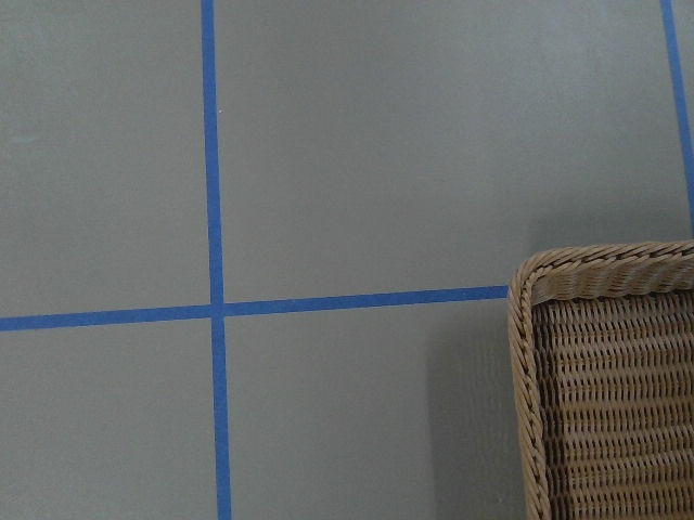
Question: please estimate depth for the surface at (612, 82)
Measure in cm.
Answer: 44.1 centimeters

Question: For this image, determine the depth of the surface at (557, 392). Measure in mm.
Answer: 390 millimeters

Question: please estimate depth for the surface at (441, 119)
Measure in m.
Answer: 0.426 meters

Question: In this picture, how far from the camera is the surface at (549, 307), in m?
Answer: 0.399 meters

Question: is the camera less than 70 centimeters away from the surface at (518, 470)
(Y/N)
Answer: Y

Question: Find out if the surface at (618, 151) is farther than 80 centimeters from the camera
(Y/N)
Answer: N

